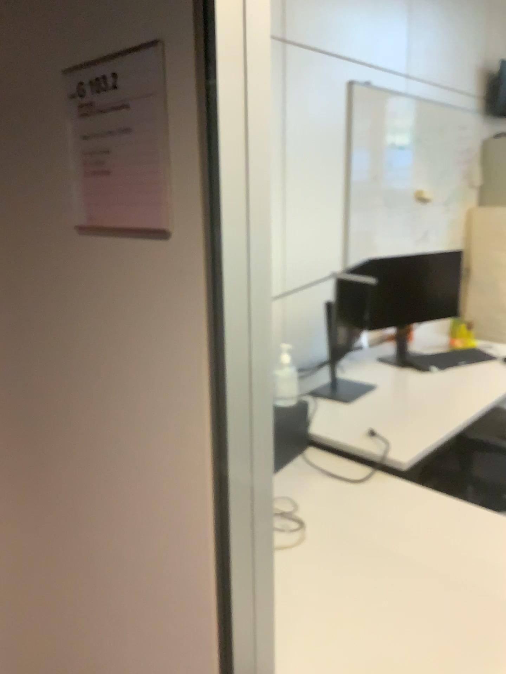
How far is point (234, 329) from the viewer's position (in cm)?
69

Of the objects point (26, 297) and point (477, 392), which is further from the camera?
point (477, 392)

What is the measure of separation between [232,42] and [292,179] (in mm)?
1802

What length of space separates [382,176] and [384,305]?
495 millimetres

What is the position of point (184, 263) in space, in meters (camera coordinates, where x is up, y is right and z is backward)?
(0.08, -0.08, -0.68)

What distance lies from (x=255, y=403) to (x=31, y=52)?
609 millimetres

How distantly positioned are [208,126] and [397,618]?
3.23ft

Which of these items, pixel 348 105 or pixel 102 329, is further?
pixel 348 105

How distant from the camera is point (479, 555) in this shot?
4.24 ft

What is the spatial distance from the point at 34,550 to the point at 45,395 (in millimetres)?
346

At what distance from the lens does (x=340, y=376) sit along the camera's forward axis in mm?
2502

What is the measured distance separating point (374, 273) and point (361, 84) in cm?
72

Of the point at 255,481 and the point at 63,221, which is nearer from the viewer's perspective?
the point at 255,481

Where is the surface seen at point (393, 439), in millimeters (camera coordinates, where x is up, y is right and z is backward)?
(-358, 457, -1856)

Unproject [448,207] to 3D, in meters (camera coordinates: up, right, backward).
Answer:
(0.43, 0.69, -2.00)

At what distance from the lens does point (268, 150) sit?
2.31 ft

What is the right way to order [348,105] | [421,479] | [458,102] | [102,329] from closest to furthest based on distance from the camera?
[102,329] < [458,102] < [421,479] < [348,105]

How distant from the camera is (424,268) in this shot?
2.10 m

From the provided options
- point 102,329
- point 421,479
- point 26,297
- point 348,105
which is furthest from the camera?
point 348,105

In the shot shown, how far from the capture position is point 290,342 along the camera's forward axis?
8.07 ft

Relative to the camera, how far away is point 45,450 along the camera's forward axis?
1033mm

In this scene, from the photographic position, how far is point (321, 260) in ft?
8.04

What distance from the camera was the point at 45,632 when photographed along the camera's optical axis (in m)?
1.14
